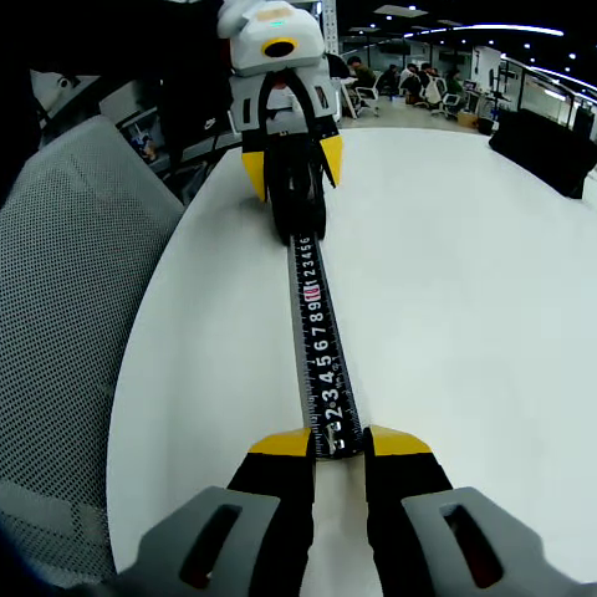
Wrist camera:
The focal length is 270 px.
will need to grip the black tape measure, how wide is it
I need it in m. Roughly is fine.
0.02
